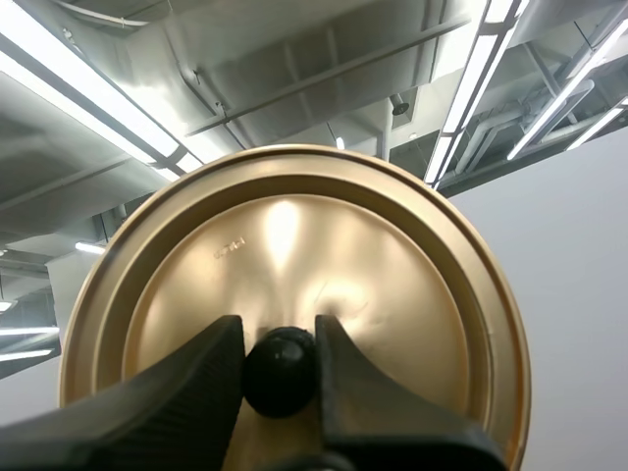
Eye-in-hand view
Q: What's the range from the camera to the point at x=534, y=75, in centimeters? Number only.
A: 352.0
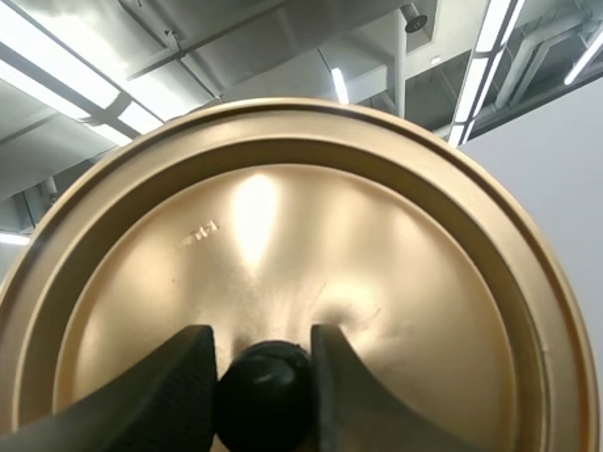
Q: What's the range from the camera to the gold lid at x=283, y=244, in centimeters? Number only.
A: 15.3
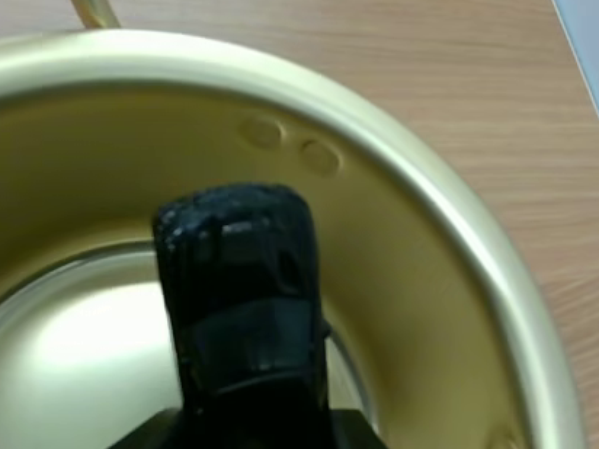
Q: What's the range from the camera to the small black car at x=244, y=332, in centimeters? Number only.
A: 9.6
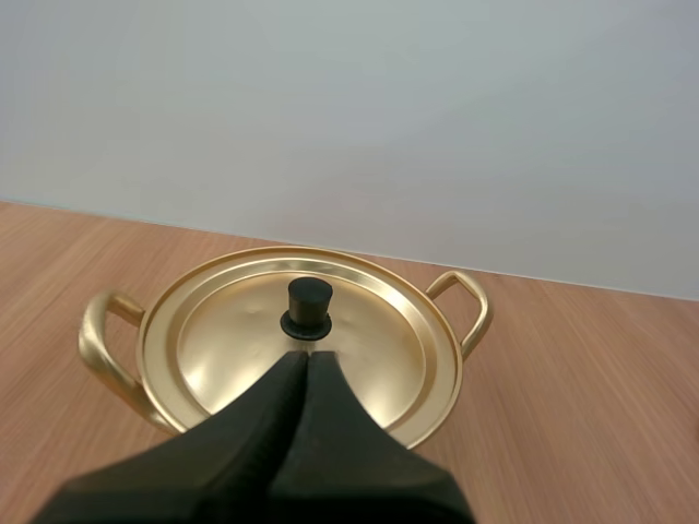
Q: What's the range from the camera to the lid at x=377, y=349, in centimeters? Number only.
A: 23.0
